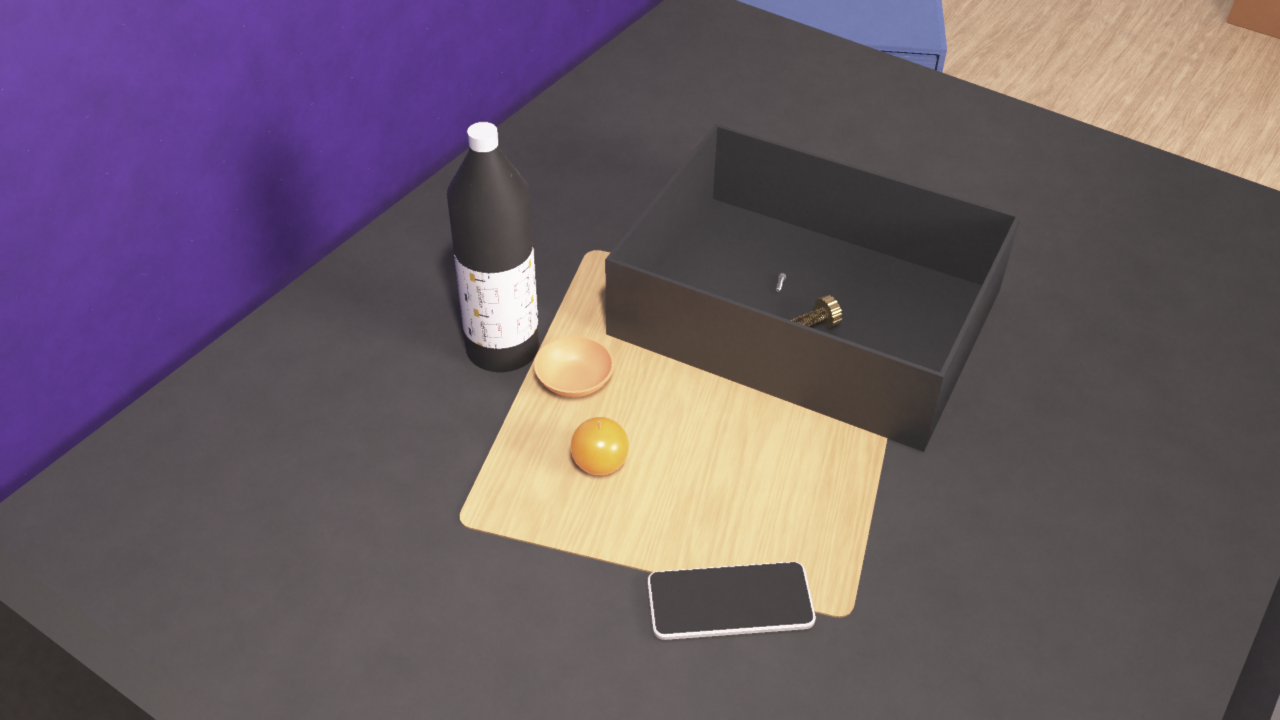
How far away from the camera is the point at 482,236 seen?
4.449 feet

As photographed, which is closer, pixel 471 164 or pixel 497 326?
pixel 471 164

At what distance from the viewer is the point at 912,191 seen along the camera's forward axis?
156.7cm

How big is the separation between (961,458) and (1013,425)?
84 millimetres

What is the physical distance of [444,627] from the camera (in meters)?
1.259

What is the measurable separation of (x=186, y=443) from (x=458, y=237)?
384 millimetres

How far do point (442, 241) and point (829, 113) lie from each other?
612 millimetres

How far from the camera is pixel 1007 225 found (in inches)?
60.42

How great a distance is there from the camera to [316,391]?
1.479 m

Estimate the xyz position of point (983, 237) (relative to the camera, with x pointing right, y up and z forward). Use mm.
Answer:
(419, 149, 1562)

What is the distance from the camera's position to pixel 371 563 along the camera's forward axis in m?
1.311

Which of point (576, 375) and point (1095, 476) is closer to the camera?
point (1095, 476)

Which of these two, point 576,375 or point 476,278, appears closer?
point 476,278

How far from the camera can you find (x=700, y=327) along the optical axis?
1459mm

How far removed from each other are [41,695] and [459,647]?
1.630 ft

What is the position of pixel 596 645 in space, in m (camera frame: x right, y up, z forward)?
(-0.042, -0.278, 1.246)

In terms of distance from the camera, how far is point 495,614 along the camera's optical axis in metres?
1.270

